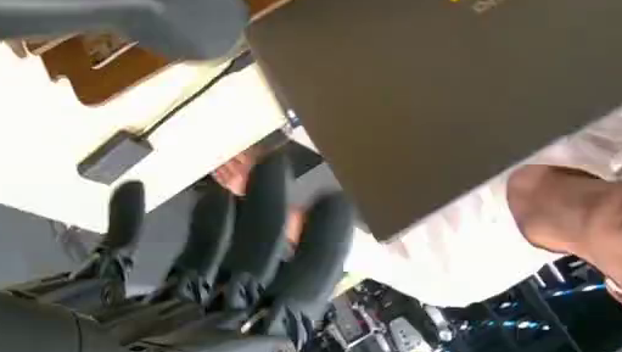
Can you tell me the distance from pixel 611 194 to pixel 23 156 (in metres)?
0.729

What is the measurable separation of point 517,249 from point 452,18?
56.4 centimetres

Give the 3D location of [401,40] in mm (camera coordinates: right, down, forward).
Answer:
(66, -101, 415)

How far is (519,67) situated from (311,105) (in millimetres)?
144

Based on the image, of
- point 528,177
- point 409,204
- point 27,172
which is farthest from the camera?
point 528,177

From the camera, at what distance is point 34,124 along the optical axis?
0.453 m

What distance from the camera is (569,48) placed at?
0.373 m

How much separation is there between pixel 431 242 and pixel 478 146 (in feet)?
1.795

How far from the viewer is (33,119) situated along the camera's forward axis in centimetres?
44.7

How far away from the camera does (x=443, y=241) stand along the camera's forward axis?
2.879ft

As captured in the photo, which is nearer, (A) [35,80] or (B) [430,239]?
(A) [35,80]

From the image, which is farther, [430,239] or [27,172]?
[430,239]

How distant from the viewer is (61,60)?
25.0 cm

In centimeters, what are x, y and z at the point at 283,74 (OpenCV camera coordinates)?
(-2.4, -8.2, 43.3)

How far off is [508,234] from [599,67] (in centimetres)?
54.5

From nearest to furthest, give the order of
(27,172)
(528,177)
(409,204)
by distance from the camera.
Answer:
(409,204) → (27,172) → (528,177)

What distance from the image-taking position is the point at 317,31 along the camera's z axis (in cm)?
44.4

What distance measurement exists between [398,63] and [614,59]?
0.440 feet

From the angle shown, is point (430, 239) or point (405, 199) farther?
point (430, 239)

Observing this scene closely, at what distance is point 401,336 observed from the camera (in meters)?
4.450

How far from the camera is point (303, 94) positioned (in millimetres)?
417

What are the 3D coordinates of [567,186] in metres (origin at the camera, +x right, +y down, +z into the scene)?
(0.365, 0.017, 0.804)

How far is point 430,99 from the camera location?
38.3 centimetres
